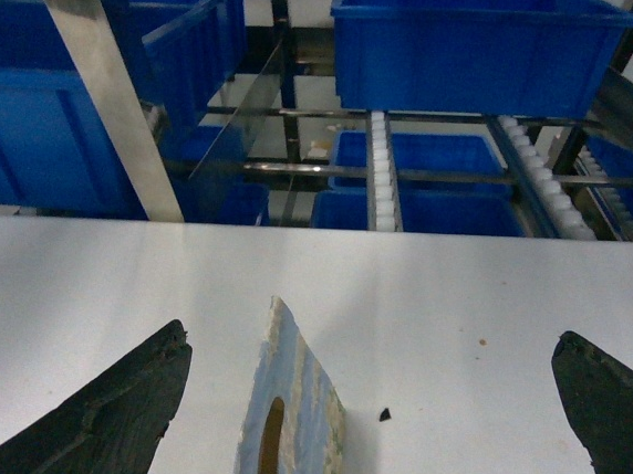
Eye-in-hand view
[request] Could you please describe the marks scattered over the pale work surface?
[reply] Small dark specks and spots
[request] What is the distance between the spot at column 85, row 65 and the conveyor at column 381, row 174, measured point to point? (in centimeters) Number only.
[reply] 39
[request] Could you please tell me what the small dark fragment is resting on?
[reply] The white tabletop
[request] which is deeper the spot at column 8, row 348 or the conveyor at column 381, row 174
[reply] conveyor at column 381, row 174
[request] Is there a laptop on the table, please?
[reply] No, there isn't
